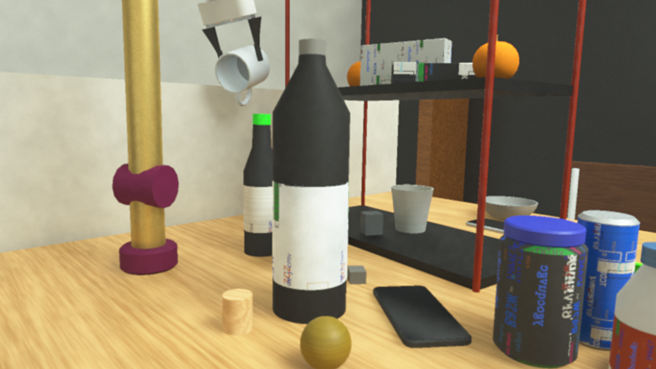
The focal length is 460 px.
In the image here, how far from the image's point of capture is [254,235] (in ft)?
2.427

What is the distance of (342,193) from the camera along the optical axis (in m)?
0.504

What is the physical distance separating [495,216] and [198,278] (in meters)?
0.695

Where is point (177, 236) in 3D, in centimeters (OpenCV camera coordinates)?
(-28.4, 9.8, 85.9)

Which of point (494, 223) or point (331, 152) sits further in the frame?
point (494, 223)

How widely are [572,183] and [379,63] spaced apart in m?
1.456

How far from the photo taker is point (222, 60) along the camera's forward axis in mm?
916

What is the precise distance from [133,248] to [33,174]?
0.262 metres

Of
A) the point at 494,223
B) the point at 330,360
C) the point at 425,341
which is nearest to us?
the point at 330,360

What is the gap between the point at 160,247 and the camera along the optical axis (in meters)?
0.666

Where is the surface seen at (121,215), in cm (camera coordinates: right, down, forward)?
(-39.6, 5.9, 87.2)

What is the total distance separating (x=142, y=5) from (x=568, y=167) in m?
0.669

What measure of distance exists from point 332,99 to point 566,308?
299 millimetres

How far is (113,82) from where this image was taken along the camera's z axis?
832 mm

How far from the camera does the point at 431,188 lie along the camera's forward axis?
0.873m

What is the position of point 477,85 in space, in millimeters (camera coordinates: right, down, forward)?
(192, -127, 588)

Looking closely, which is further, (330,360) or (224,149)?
(224,149)

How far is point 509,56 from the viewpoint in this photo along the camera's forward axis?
2.112ft

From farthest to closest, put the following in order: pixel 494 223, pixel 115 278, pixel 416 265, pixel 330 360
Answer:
pixel 494 223, pixel 416 265, pixel 115 278, pixel 330 360

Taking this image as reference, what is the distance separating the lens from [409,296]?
0.572m

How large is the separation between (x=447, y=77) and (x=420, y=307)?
384mm

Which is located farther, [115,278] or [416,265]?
[416,265]

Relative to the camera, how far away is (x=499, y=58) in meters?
0.643
